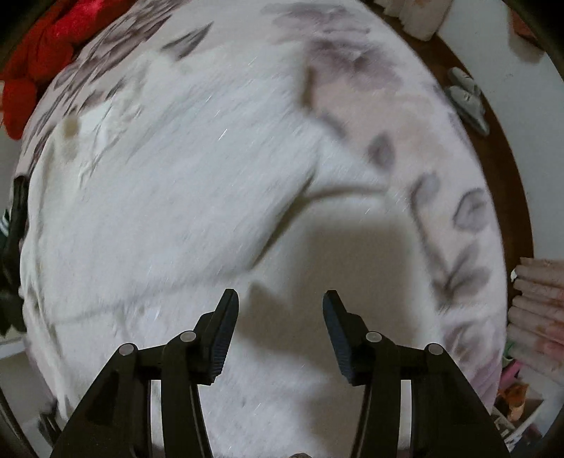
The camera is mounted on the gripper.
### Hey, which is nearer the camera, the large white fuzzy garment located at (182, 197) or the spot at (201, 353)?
The spot at (201, 353).

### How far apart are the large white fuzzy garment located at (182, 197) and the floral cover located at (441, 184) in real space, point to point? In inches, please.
10.7 inches.

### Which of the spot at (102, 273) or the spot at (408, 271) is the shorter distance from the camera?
The spot at (408, 271).

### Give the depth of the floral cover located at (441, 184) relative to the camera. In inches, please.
7.0 inches.

